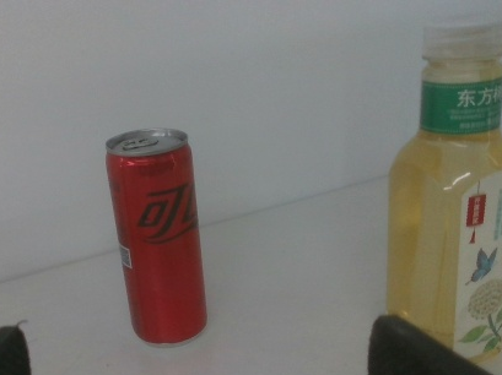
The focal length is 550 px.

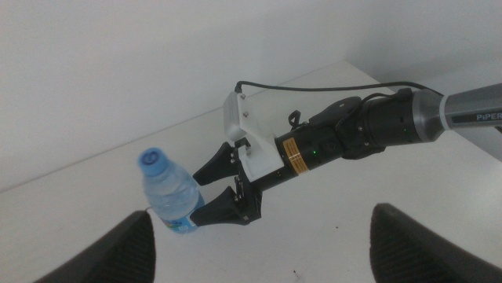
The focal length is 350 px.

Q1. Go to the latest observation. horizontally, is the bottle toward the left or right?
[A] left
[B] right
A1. [A]

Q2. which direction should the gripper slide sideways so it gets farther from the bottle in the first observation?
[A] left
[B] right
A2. [A]

